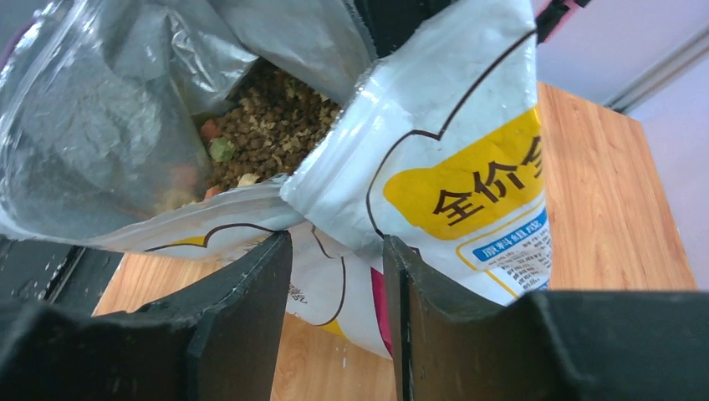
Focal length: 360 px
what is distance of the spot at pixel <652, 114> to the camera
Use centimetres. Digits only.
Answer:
65.2
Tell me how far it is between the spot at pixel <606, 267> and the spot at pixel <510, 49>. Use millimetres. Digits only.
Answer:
489
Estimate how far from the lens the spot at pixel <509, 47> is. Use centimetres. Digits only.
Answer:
10.2
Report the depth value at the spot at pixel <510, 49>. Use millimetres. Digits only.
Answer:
102
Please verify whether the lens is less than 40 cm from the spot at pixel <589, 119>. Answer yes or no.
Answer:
No.
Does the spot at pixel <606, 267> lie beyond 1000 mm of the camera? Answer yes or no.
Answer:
No.
